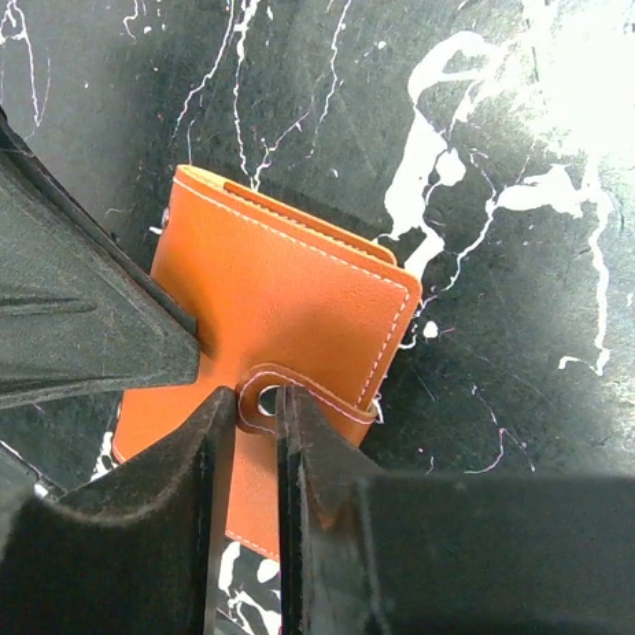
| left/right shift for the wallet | Right: 13 mm |
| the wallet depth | 144 mm |
